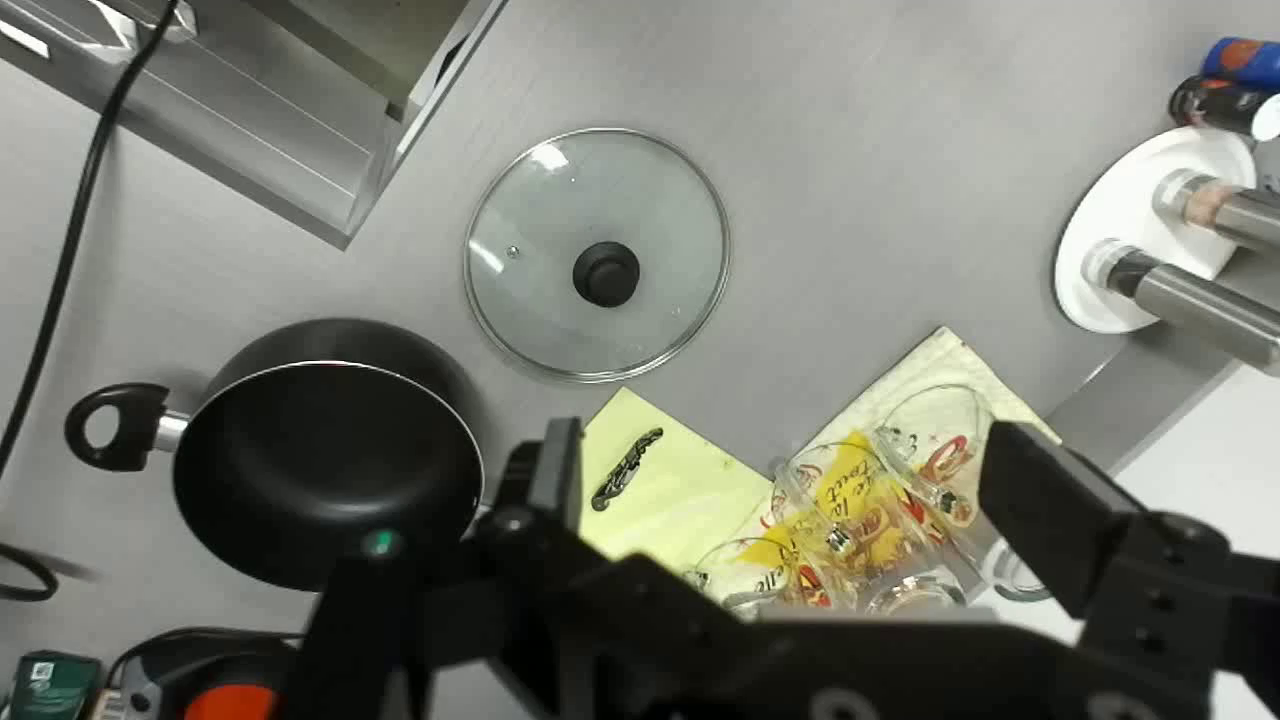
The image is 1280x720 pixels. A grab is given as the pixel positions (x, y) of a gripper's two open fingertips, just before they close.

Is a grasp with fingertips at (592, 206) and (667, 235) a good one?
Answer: No

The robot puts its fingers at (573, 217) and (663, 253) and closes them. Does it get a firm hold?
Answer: No

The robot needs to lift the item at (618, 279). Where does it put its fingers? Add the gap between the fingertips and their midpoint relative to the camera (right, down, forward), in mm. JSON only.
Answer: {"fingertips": [[563, 286], [645, 251]], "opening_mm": 79, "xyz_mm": [-34, -84, 650]}

